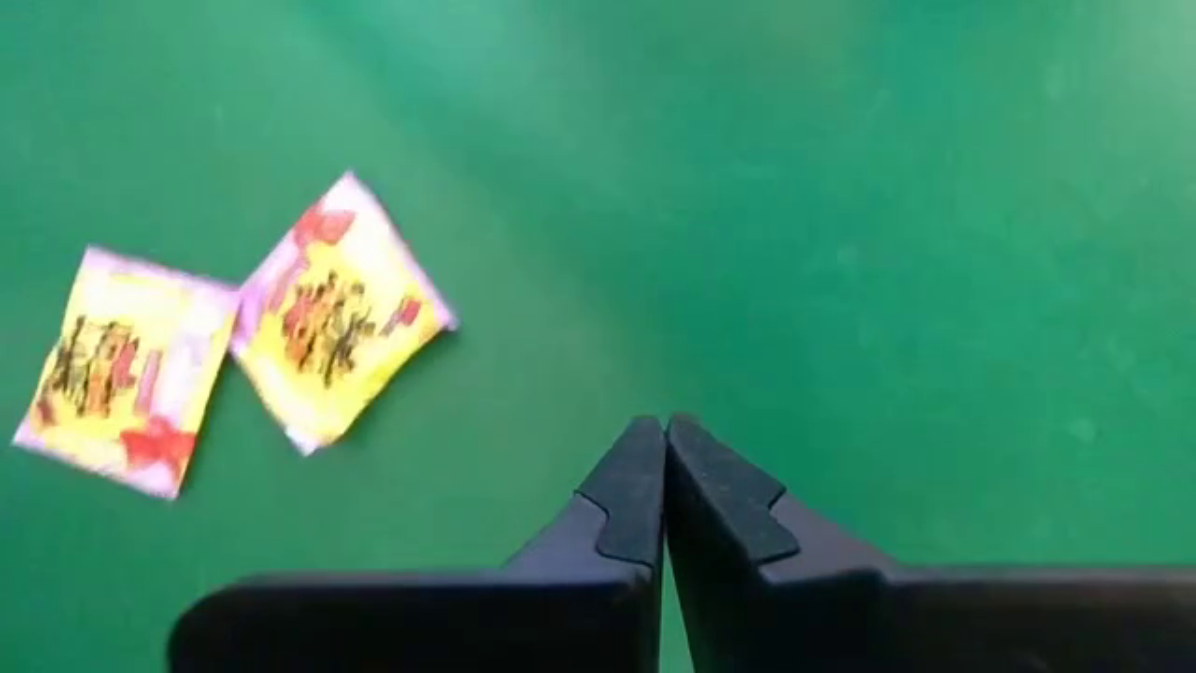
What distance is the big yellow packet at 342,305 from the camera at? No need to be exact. About 9 inches.
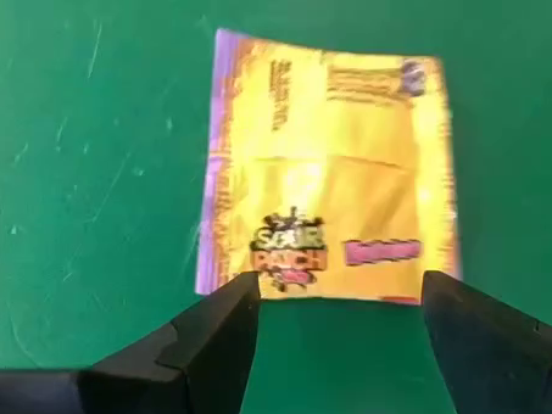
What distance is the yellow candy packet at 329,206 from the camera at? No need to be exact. About 5 inches.
